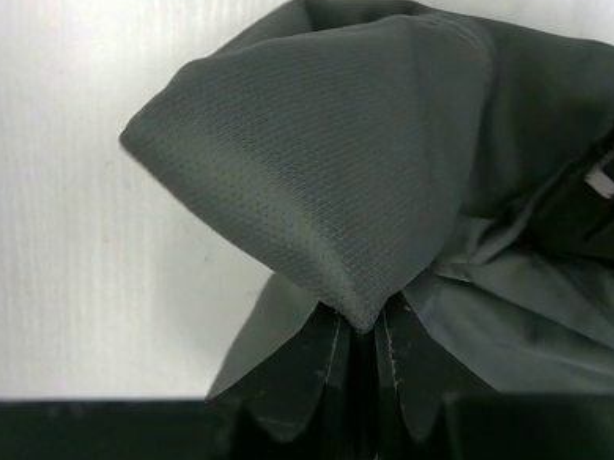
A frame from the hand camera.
Operator: For my depth test, please say which of point (299, 407) and point (547, 232) is the farther object.
Robot: point (547, 232)
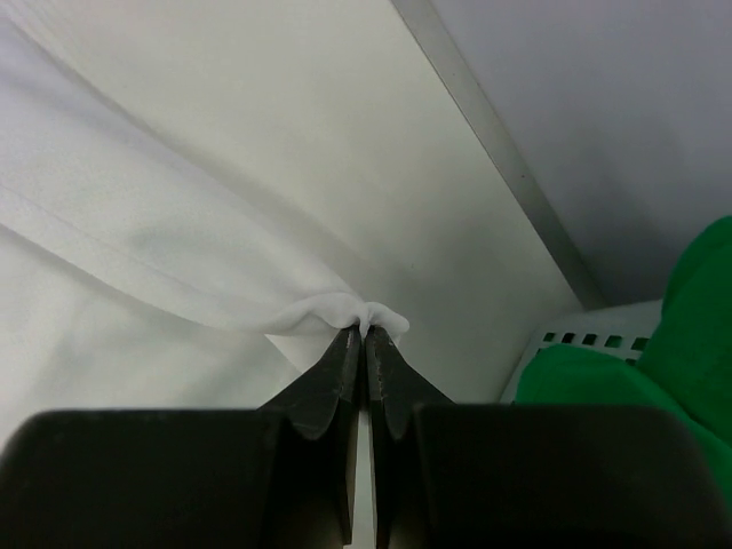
Operator: For my depth test, please say which of point (307, 404) and point (490, 157) is the farther object.
Robot: point (490, 157)
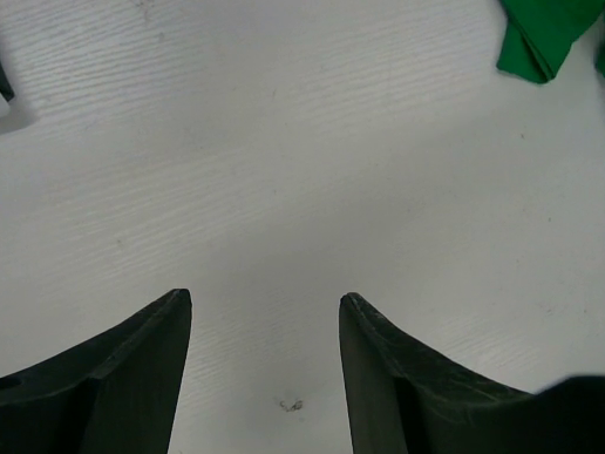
Operator: For my depth test, please say which of point (162, 147) and point (149, 381) is the farther object.
Robot: point (162, 147)
